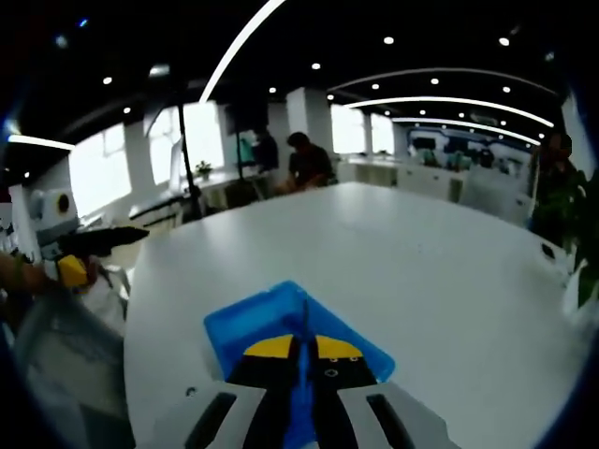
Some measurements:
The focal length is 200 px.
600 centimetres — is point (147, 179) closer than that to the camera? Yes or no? Yes.
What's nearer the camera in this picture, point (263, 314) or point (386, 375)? Point (386, 375).
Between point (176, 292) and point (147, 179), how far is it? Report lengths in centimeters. ~406.1 centimetres.
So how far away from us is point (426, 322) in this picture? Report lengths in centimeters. ~22.1 centimetres.
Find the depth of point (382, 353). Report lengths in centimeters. ~14.4 centimetres.
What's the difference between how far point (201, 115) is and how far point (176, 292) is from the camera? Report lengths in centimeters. ~278.2 centimetres.
